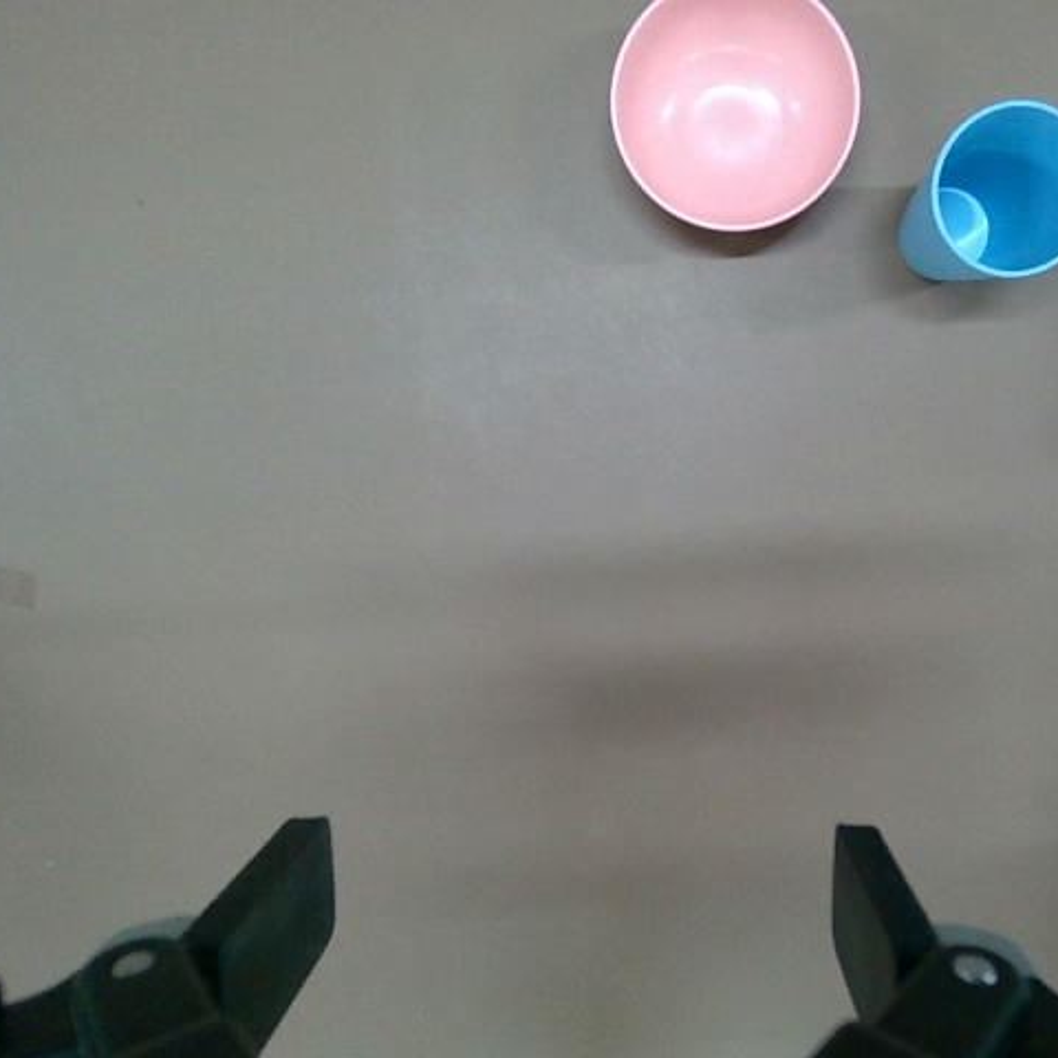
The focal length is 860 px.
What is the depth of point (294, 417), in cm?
53.5
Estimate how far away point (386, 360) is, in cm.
53.0
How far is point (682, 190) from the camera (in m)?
0.495
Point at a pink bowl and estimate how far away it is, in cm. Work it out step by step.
Pixel: (737, 93)
Endpoints: (611, 115), (858, 115)
Size in pixels = 858 − 611 = 247 px
True size ≈ 13.5 cm
Distance = focal length × true size ÷ size in pixels = 860 × 13.5 ÷ 247 = 47.0 cm
